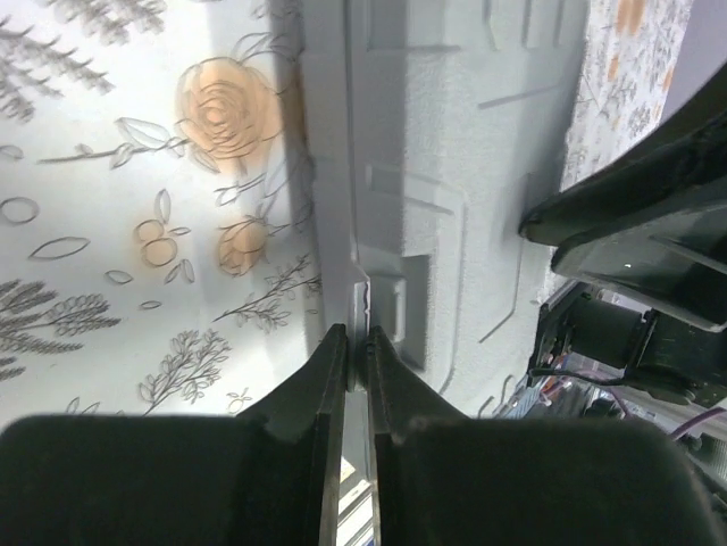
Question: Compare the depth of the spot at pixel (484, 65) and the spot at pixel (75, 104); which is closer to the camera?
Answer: It looks like the spot at pixel (75, 104) is nearer.

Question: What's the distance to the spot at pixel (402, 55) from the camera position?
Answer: 10.3 cm.

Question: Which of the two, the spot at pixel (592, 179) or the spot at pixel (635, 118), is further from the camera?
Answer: I think the spot at pixel (635, 118).

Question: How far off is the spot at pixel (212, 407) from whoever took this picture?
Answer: That's 14.6 cm.

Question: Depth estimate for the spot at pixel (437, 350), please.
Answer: About 15.3 cm.

